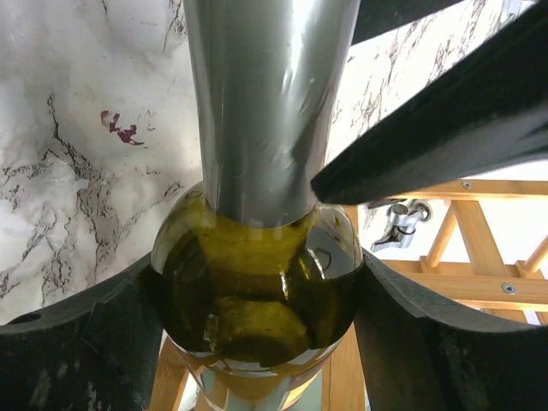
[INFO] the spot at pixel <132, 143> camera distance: 17.0 centimetres.
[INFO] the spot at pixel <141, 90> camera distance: 15.9 centimetres.
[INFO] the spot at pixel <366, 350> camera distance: 11.7 centimetres.
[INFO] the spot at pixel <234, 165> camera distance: 7.6 centimetres.
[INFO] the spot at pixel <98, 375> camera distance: 7.8 centimetres.
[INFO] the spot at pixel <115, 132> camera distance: 16.2 centimetres.
